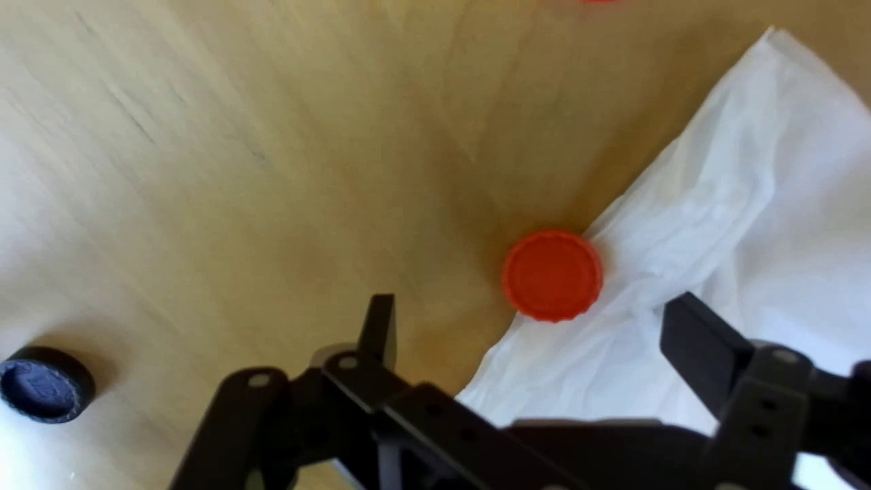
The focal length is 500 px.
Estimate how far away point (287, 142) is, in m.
0.149
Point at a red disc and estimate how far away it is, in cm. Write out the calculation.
Pixel: (553, 275)
Edge pixels: (501, 276), (603, 276)
Apparent span = 603 − 501 = 102 px
Actual span ≈ 3.2 cm
Distance = focal length × actual span ÷ apparent span = 500 × 3.2 ÷ 102 = 15.7 cm
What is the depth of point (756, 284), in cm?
16.9
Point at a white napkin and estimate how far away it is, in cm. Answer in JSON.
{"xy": [803, 225], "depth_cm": 15.9}
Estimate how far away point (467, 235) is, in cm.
16.4
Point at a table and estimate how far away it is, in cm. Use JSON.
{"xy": [272, 171], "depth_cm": 15.3}
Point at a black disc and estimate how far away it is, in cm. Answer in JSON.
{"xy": [45, 386], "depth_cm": 18.4}
